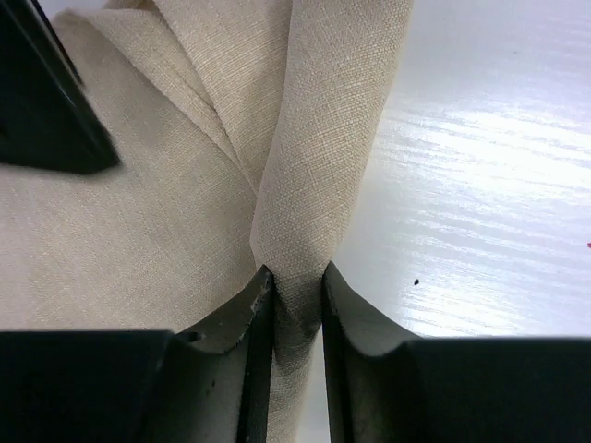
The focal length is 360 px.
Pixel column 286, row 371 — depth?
0.147 m
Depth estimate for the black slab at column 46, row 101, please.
0.093 m
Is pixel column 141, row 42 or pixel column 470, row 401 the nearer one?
Pixel column 470, row 401
